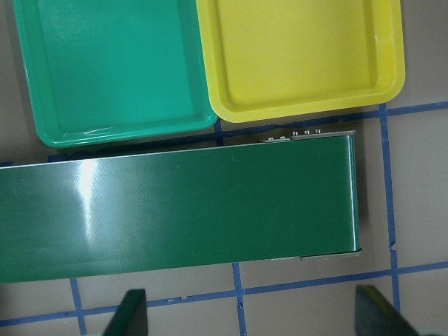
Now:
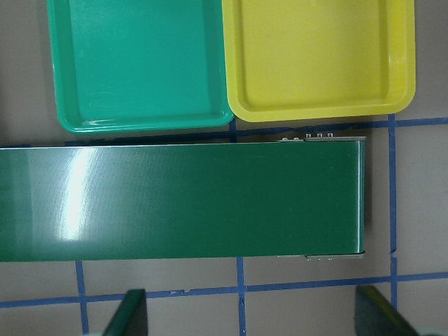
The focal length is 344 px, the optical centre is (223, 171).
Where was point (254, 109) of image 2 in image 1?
[238, 108]
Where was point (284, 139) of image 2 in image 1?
[270, 139]
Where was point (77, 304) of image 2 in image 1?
[75, 318]
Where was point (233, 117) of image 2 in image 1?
[217, 118]
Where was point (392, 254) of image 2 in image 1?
[391, 247]
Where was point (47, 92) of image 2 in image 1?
[25, 107]
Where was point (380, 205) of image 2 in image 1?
[376, 198]
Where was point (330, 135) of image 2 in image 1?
[317, 131]
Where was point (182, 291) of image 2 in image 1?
[180, 298]
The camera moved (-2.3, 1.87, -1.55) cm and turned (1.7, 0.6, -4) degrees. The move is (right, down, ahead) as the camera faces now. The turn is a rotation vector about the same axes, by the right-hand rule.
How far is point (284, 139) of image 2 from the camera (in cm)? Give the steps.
Same point in image 1: (270, 139)
Lens distortion: small
Without the rotation = (270, 139) rotated by (-1.7, -0.6, 4) degrees = (268, 153)
Shift in x = 268 - 284 = -16 px
Pixels from centre = 268 - 223 = 45 px
Depth = (focal length * move right - pixels from centre * move ahead) / shift = (344 * (-2.3) - 45 * (-1.55)) / (-16) = (-791.2 - (-69.75)) / (-16) = -721.45 / (-16) = 45.1 cm
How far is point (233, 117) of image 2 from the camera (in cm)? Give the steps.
Same point in image 1: (217, 118)
Lens distortion: small
Without the rotation = (217, 118) rotated by (-1.7, -0.6, 4) degrees = (217, 128)
Shift in x = 217 - 233 = -16 px
Pixels from centre = 217 - 223 = -6 px
Depth = (focal length * move right - pixels from centre * move ahead) / shift = (344 * (-2.3) - (-6) * (-1.55)) / (-16) = (-791.2 - 9.3) / (-16) = -800.5 / (-16) = 50.0 cm
